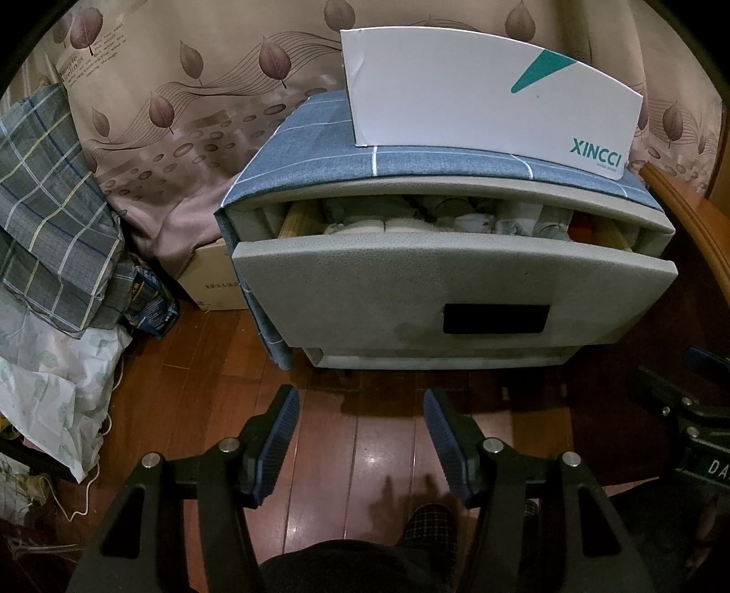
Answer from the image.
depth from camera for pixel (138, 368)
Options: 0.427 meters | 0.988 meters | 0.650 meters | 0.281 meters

0.650 meters

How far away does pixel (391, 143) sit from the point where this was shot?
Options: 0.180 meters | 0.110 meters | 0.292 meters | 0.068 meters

0.180 meters

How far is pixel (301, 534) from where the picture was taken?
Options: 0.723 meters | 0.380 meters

0.380 meters

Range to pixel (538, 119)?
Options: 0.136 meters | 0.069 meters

0.136 meters

